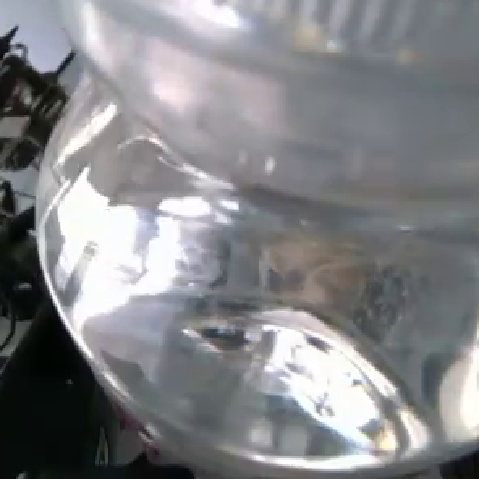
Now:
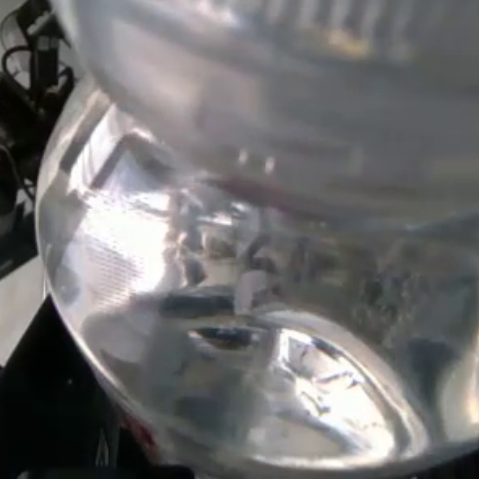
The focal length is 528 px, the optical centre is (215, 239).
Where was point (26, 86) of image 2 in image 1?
out of view
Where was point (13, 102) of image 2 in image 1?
out of view
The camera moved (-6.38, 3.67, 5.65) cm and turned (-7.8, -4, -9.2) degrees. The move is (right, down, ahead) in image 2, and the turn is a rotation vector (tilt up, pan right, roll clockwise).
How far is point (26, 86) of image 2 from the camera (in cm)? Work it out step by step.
Match in image 1: out of view, so can't triangulate
Depth ≈ 55.9 cm
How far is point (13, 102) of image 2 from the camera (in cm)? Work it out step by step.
Match in image 1: out of view, so can't triangulate
Depth ≈ 54.3 cm
